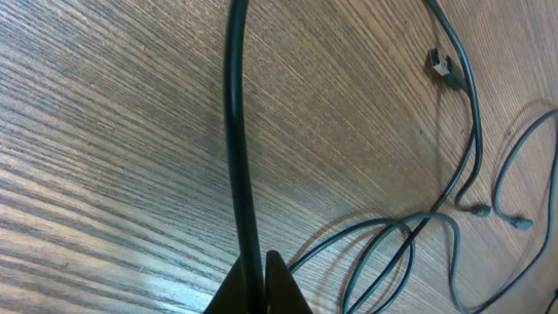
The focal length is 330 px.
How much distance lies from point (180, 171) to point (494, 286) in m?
0.401

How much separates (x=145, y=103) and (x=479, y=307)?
0.421 m

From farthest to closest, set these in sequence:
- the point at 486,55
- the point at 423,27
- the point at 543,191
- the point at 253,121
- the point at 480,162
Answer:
the point at 543,191 → the point at 480,162 → the point at 486,55 → the point at 423,27 → the point at 253,121

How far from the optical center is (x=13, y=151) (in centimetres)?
9.9

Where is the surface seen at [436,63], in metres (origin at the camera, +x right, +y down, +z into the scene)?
(0.089, -0.053, 0.190)

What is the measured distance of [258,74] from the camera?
13.5 cm

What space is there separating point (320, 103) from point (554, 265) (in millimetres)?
523

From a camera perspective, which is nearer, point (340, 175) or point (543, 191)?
point (340, 175)

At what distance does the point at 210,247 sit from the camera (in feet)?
0.502

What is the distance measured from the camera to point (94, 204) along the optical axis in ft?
0.387

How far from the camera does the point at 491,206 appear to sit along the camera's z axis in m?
0.304

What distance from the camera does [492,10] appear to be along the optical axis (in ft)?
0.675

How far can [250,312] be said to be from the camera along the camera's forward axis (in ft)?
0.217

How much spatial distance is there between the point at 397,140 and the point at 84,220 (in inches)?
6.49

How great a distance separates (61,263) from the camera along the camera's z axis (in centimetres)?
11.9

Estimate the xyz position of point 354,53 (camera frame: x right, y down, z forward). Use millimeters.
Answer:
(36, -49, 159)

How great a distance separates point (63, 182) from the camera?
11.0cm

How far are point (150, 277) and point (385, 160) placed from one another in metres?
0.141

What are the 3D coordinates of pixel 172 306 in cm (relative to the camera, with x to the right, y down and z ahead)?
(-5.0, 6.9, 15.3)

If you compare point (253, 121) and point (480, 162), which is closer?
point (253, 121)

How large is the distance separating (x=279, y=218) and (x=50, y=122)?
10.7 cm

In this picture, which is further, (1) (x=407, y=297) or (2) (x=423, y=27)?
(1) (x=407, y=297)

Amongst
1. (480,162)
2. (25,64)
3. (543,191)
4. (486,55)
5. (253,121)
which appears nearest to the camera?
(25,64)
